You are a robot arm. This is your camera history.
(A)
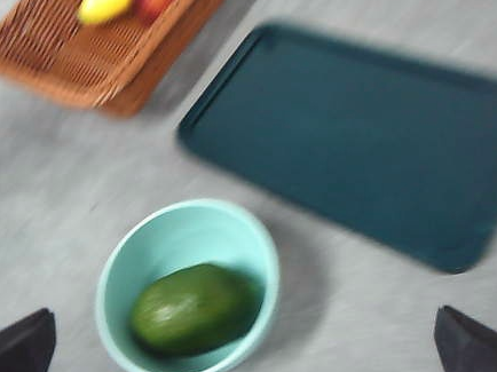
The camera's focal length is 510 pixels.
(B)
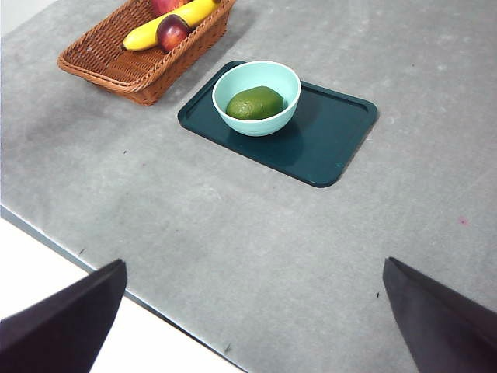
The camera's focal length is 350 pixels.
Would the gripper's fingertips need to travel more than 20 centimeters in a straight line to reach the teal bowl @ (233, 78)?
Yes.
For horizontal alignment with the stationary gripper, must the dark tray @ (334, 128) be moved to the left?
Yes.
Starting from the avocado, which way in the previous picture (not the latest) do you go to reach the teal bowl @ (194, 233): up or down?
Up.
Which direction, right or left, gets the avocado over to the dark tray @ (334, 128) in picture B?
Right.
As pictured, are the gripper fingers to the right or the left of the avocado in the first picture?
Right.
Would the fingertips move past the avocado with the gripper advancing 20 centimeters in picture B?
No.
